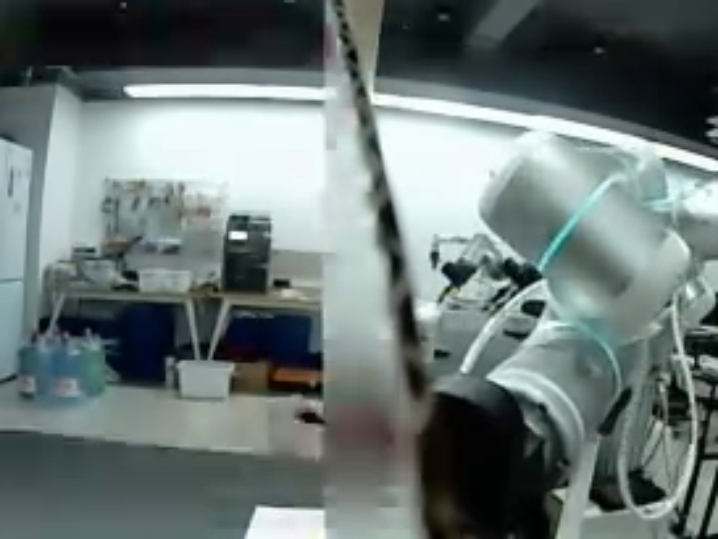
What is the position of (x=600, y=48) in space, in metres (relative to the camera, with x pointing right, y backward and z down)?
(2.217, -4.531, -2.106)

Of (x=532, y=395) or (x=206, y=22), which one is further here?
(x=206, y=22)

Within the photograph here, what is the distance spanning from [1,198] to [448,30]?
407.2 centimetres

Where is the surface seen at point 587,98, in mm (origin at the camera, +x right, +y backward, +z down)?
(2175, -4857, -1692)

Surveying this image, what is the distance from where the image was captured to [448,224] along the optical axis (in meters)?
5.115

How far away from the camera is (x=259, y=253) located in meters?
4.514

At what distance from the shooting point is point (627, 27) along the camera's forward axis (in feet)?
13.168

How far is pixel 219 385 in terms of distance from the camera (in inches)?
159.88

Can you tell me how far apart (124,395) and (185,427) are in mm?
899

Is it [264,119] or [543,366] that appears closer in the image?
[543,366]

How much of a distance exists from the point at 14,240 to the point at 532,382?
15.399ft

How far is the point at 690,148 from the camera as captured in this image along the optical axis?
5.128 metres

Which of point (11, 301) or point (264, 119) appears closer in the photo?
point (11, 301)

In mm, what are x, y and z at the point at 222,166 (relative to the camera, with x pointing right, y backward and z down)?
(-1248, -4986, -970)

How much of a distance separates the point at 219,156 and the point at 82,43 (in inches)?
70.64

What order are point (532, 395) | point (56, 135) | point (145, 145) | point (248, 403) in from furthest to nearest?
point (145, 145), point (56, 135), point (248, 403), point (532, 395)

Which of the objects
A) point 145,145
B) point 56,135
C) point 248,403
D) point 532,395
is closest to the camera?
point 532,395

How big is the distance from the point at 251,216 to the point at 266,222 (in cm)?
18.4

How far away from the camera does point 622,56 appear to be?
4.569 metres

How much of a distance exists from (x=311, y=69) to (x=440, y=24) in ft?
4.021

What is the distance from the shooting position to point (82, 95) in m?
4.851

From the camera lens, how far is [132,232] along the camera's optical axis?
4860mm

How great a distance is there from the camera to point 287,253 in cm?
488.9
